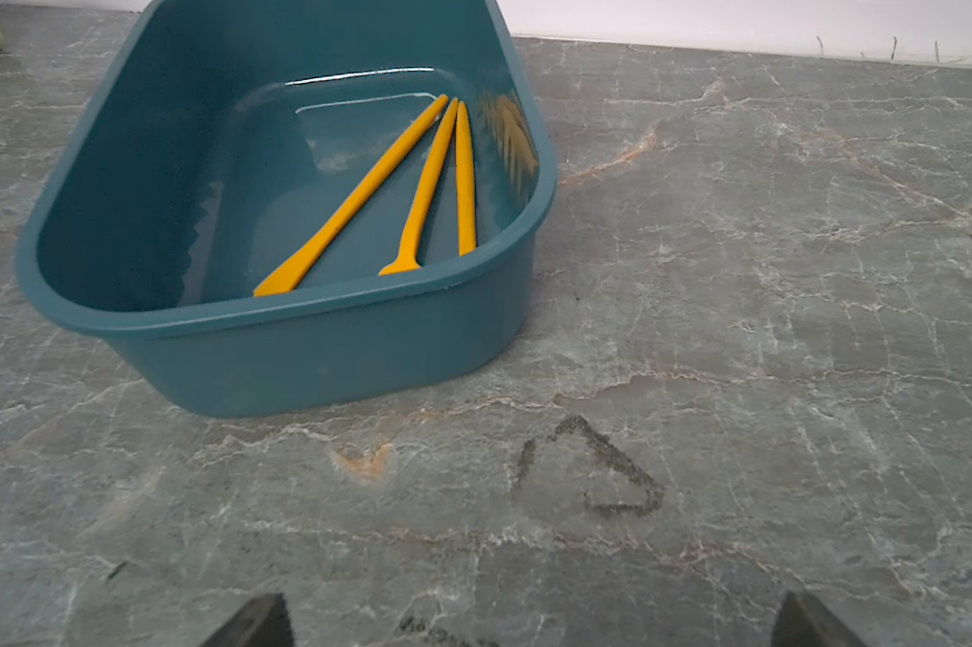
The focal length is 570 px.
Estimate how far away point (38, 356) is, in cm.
22.6
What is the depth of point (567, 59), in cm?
37.3
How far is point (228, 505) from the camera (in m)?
0.185
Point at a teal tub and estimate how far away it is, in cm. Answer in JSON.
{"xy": [280, 66], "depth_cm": 33.6}
